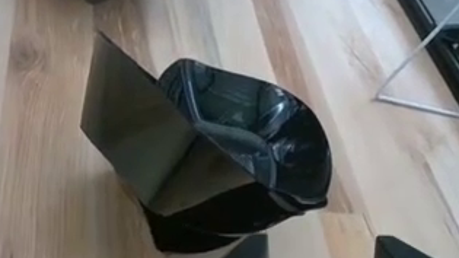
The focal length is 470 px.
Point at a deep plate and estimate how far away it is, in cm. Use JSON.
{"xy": [212, 158], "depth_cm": 16.2}
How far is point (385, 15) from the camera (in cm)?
54.0
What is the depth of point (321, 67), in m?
0.404
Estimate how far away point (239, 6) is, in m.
0.399
